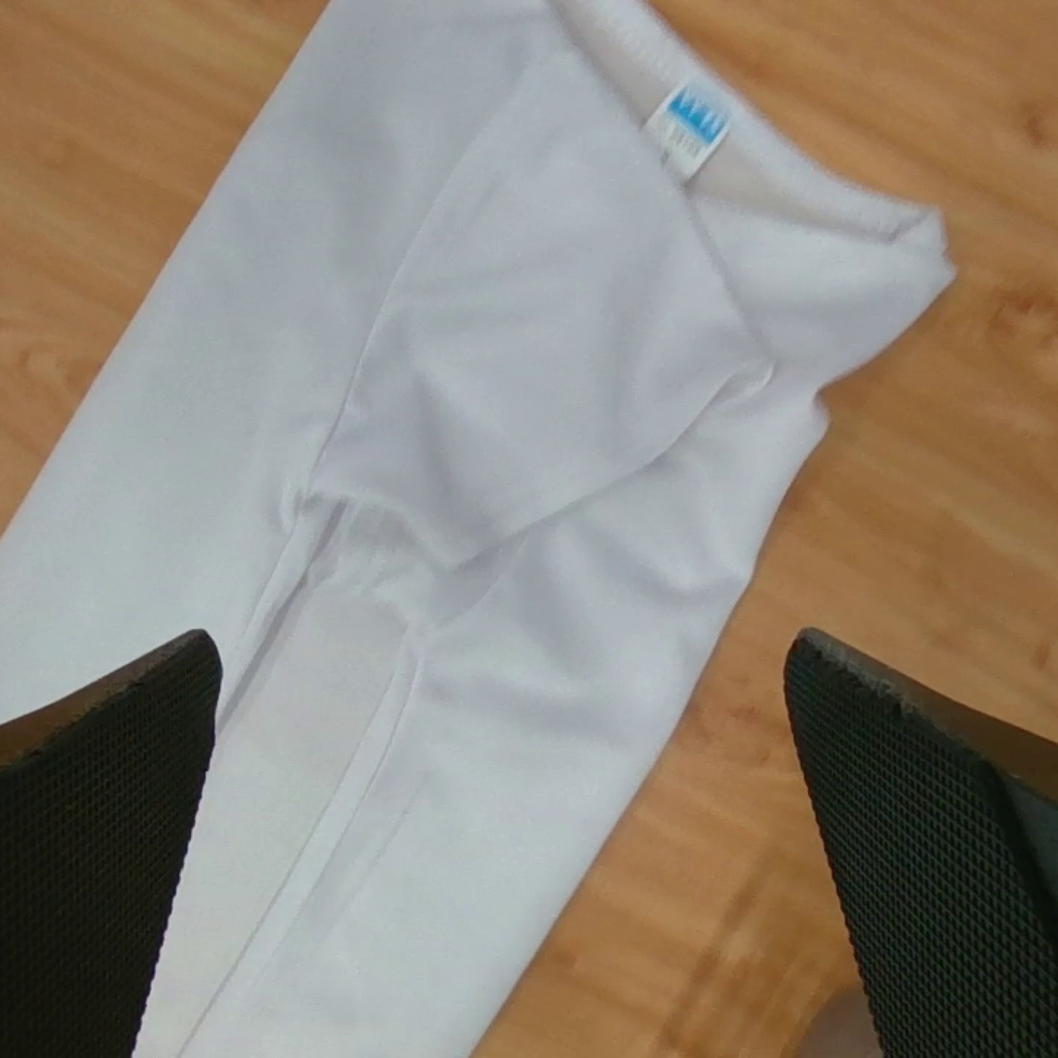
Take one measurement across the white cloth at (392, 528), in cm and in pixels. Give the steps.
Actual span ≈ 24.5 cm
Edges: (111, 357), (683, 706)
Span in pixels = sqrt((683 - 111)^2 + (706 - 357)^2) = 670 px
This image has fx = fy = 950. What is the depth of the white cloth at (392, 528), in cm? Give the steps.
Depth = focal length * actual span / span in pixels = 950 * 24.5 / 670 = 34.7 cm
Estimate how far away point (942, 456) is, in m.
0.349
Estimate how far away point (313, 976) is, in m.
0.355
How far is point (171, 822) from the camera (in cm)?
12.5
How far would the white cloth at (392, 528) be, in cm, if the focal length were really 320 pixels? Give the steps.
Depth = focal length * actual span / span in pixels = 320 * 24.5 / 670 = 11.7 cm
